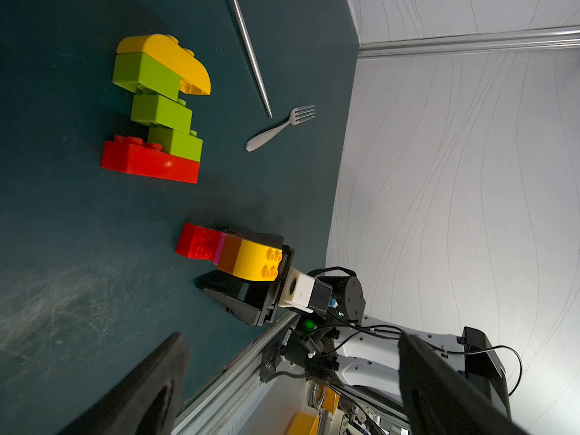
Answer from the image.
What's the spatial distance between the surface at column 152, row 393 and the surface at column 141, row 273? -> 19 cm
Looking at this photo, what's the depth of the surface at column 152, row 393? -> 7 cm
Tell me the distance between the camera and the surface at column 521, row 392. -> 63 cm
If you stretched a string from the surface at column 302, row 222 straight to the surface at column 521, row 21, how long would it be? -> 70 cm
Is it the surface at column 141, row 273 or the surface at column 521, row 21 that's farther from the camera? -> The surface at column 521, row 21
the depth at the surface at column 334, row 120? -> 64 cm
